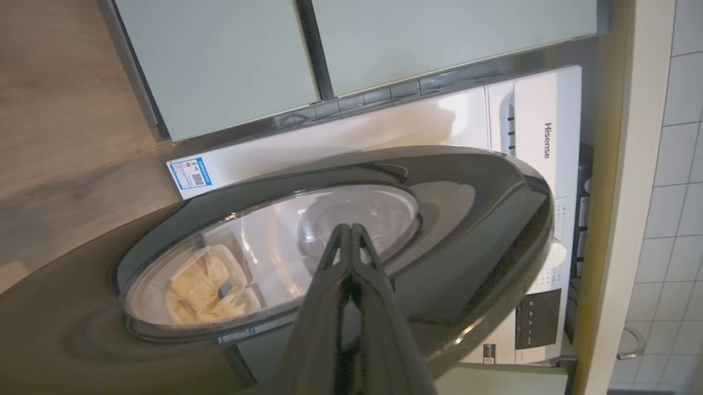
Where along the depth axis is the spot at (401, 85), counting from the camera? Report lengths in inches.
about 16.5 in

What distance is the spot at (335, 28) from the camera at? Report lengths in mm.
about 395 mm

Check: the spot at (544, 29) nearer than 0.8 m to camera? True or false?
true

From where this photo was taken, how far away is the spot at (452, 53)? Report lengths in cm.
about 37.7 cm

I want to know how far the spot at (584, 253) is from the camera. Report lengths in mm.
about 474 mm

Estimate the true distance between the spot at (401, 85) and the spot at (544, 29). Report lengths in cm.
about 19.9 cm

